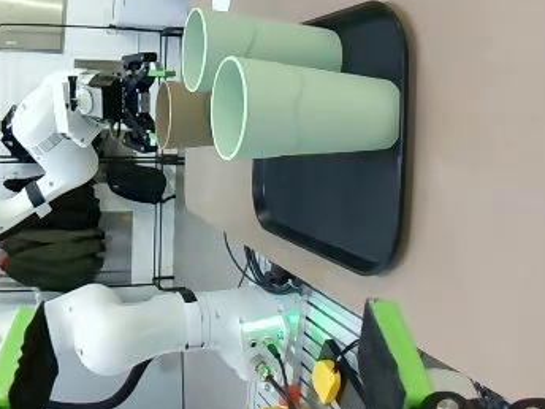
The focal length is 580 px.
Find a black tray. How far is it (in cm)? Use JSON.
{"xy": [335, 205], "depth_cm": 61.5}
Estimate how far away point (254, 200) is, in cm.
79.9
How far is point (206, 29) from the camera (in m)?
0.539
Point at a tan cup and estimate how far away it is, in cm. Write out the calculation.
Location: (182, 110)
Opposite edges: (181, 83), (185, 147)
Apparent size = √((185 − 181)² + (147 − 83)²) = 64 px
True size ≈ 7.5 cm
Distance = focal length × true size / apparent size = 580 × 7.5 / 64 = 68.0 cm
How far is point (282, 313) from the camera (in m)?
1.014
